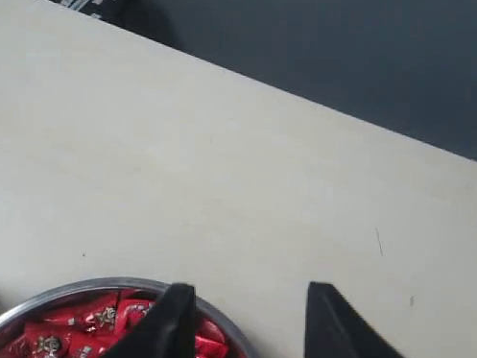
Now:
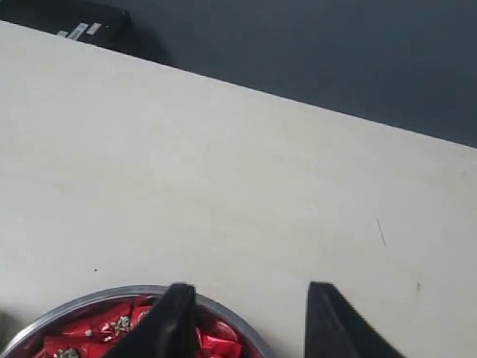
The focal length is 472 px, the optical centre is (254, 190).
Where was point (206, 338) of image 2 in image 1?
[195, 338]
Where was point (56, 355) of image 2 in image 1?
[36, 342]
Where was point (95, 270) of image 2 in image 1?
[82, 254]
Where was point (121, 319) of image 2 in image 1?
[106, 310]
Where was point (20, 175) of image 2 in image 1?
[12, 149]
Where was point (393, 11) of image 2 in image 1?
[409, 13]
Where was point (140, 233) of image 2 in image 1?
[132, 221]
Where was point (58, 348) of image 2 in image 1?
[38, 336]
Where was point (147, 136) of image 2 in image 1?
[147, 120]
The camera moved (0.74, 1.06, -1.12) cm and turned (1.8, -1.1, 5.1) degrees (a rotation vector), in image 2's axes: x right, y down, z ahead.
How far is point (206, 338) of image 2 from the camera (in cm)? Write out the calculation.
Match in image 1: (195, 338)
Lens distortion: small
With the camera's turn undone = (195, 338) rotated by (-1.8, 1.1, -5.1) degrees = (218, 358)
Parallax in y = 358 − 338 = 20 px
Pixels from centre = 358 − 190 = 168 px
Depth = (focal length × move down − pixels from centre × move ahead) / parallax = (472 × 1.06 − 168 × (-1.12)) / 20 = (500.32 − (-188.16)) / 20 = 688.48 / 20 = 34.4 cm
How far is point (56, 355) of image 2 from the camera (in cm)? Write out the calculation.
Match in image 1: (36, 342)
Lens distortion: small
With the camera's turn undone = (36, 342) rotated by (-1.8, 1.1, -5.1) degrees = (60, 376)
Parallax in y = 376 − 355 = 21 px
Pixels from centre = 376 − 190 = 186 px
Depth = (focal length × move down − pixels from centre × move ahead) / parallax = (472 × 1.06 − 186 × (-1.12)) / 21 = (500.32 − (-208.32)) / 21 = 708.64 / 21 = 33.7 cm
